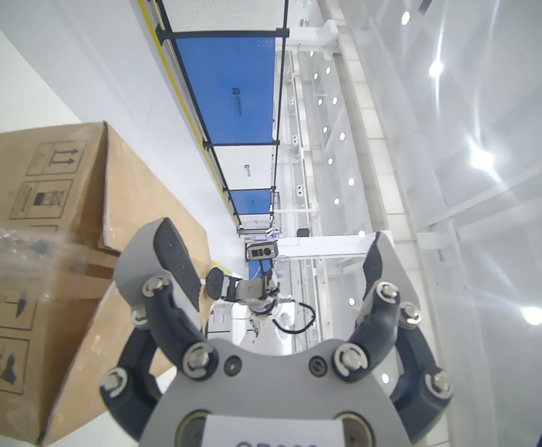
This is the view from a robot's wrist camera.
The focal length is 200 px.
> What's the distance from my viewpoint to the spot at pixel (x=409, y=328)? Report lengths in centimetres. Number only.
7.6
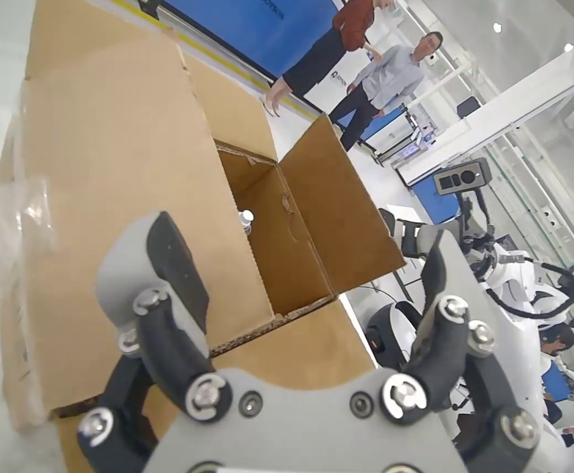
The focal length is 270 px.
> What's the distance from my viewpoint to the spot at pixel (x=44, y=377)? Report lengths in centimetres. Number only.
13.3
